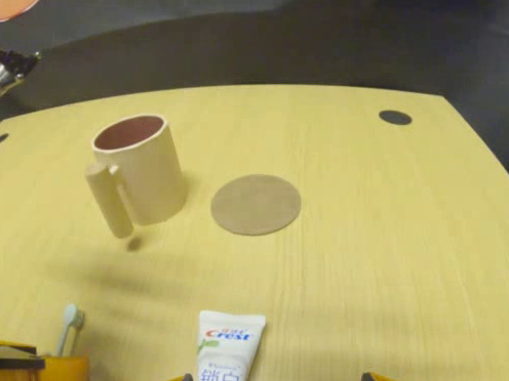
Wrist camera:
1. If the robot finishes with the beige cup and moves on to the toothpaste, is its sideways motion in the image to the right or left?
Right
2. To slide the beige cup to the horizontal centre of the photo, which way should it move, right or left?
Right
